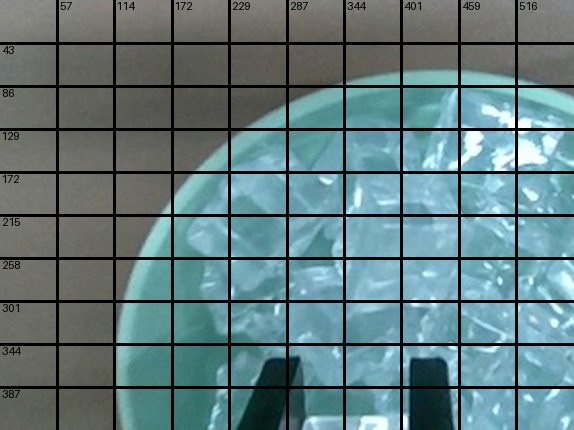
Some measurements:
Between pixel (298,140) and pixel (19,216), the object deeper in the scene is pixel (19,216).
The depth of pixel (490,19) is 0.193 meters.
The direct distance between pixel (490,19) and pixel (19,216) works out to 0.138 meters.
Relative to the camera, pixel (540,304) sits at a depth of 0.171 meters.
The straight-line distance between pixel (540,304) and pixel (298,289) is 0.053 meters.
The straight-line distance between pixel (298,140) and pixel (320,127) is 0.006 meters.
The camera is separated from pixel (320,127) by 0.164 meters.
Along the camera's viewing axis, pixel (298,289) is 0.181 meters out.
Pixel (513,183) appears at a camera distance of 0.164 meters.
